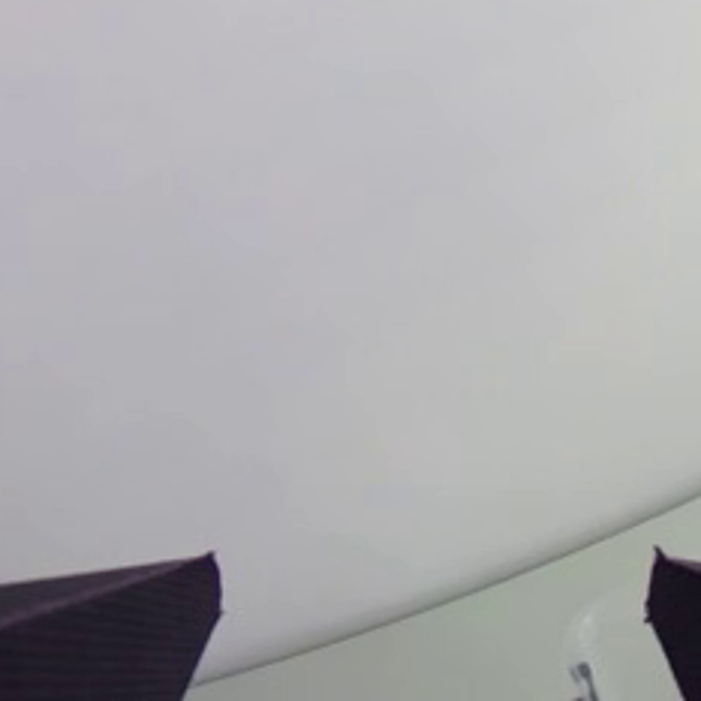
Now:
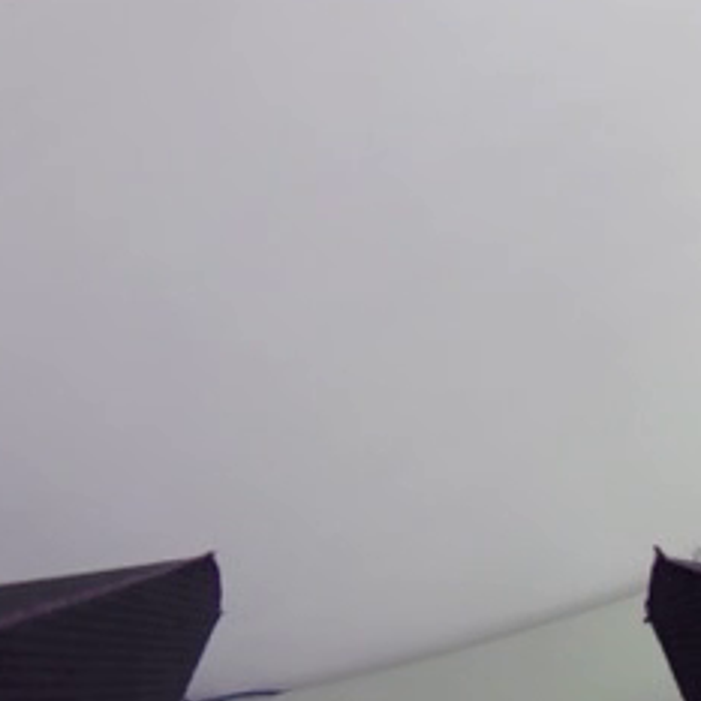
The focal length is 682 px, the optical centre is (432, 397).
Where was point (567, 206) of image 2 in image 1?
[386, 87]
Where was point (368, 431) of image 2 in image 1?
[112, 413]
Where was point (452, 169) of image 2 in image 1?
[219, 37]
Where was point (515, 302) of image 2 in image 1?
[307, 226]
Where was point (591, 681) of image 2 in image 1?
out of view
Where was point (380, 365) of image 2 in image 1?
[120, 323]
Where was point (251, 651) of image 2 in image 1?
hidden
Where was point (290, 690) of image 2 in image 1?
out of view
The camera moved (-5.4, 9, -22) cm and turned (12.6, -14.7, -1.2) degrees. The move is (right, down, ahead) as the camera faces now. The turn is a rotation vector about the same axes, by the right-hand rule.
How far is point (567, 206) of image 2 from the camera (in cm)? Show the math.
Same point in image 1: (386, 87)
Lens distortion: too large to triangulate
Estimated depth ≈ 73.9 cm
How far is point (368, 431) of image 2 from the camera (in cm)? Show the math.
Same point in image 1: (112, 413)
Lens distortion: too large to triangulate
Estimated depth ≈ 77.6 cm
